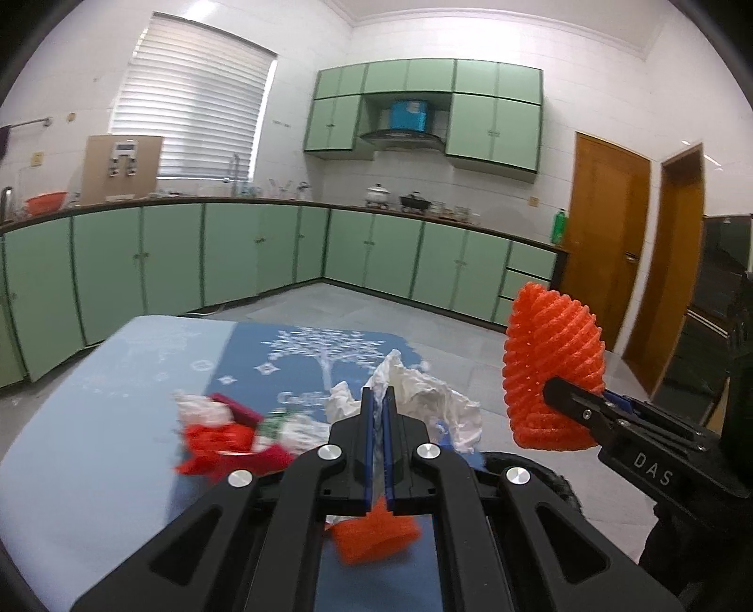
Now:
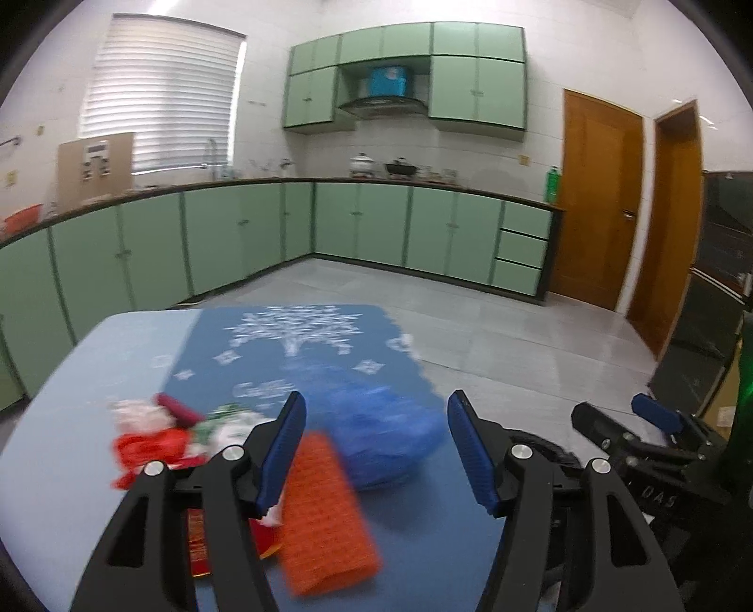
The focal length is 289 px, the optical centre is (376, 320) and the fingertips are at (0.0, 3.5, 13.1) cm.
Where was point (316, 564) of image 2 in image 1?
[368, 535]
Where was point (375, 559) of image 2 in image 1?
[417, 529]
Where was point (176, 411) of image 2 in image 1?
[236, 409]
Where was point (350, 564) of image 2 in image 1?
[396, 533]
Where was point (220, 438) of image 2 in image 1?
[286, 432]
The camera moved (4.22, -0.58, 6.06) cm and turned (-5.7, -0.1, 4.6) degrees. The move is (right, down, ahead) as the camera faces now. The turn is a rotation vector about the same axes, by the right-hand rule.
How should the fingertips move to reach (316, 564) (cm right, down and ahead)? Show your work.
In image 1: (368, 535)
Lens distortion: too large to triangulate
Depth by eye ≈ 12.2 cm
Right of the camera ≈ -3.5 cm
Down from the camera ≈ 14.4 cm
Offset = (right, down, depth) − fingertips = (-3.5, 14.4, 12.2) − (0.0, 3.5, 13.1) = (-3.5, 10.9, -0.9) cm
Between the fingers? no
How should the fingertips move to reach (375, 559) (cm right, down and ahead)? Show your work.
In image 1: (417, 529)
Lens distortion: too large to triangulate
Depth by eye ≈ 12.9 cm
Right of the camera ≈ -0.1 cm
Down from the camera ≈ 14.4 cm
Offset = (right, down, depth) − fingertips = (-0.1, 14.4, 12.9) − (0.0, 3.5, 13.1) = (-0.1, 10.9, -0.2) cm
Between the fingers? no
